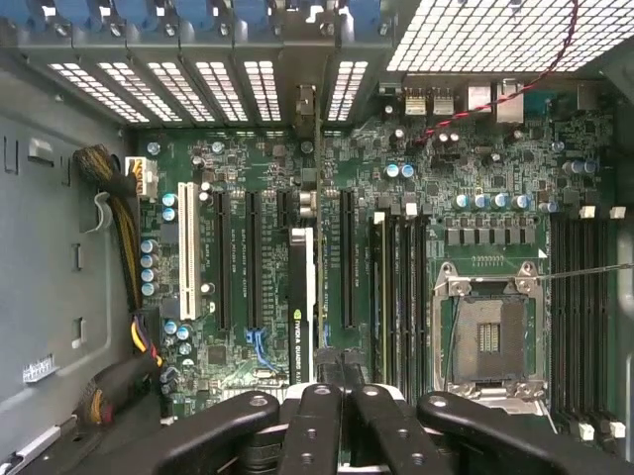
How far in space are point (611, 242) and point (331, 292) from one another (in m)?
0.20

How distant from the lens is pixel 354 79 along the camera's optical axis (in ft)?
0.60

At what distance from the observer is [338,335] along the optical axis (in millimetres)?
261

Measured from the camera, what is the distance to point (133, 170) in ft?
0.74

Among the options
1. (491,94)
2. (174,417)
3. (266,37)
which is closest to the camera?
(266,37)

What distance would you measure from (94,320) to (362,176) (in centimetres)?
18.3

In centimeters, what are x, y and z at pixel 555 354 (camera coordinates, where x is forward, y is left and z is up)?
(26.5, -16.4, -7.7)

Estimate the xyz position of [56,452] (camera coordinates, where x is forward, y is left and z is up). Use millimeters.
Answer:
(163, 109, -89)

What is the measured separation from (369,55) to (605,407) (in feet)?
0.92

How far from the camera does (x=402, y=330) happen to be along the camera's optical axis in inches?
10.25

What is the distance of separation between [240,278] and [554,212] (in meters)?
0.22

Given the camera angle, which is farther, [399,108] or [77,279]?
[399,108]

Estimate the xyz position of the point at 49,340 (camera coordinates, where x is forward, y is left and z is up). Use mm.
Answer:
(175, 121, -45)

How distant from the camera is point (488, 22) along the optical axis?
0.17m

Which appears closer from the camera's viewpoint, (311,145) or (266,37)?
(266,37)

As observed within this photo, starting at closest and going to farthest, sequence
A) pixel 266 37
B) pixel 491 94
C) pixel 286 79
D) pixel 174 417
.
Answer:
pixel 266 37 → pixel 286 79 → pixel 491 94 → pixel 174 417

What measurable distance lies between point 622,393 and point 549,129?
18.8 centimetres

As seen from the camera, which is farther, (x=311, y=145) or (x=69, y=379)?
(x=311, y=145)

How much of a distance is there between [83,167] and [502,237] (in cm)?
24.9

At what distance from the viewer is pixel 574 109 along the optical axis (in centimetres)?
24.7

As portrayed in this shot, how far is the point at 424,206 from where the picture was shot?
0.24 m

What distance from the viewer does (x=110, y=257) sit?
0.757ft

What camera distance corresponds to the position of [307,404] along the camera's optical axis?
104mm
